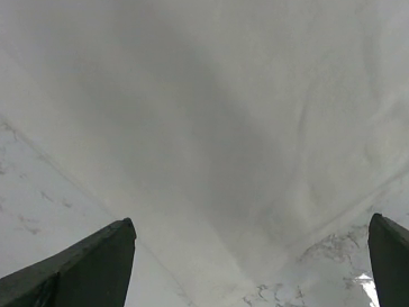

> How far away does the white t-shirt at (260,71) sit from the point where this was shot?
194 mm
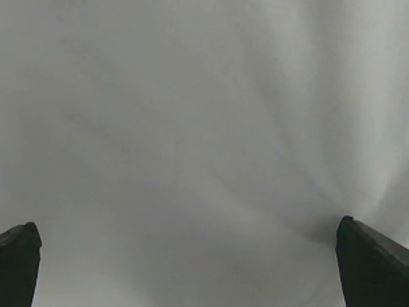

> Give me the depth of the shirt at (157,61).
139 mm
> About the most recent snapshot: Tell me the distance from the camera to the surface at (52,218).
160 mm
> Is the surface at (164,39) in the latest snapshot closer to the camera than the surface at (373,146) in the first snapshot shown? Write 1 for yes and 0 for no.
1
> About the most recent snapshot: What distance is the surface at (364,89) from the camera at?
136 mm
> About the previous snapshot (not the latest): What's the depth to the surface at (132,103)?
203 mm
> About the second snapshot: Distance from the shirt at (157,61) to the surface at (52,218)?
60 mm
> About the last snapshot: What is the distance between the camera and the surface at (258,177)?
148 mm
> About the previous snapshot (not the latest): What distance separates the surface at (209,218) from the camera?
220 mm
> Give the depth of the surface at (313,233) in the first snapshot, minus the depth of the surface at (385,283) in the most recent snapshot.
105 mm
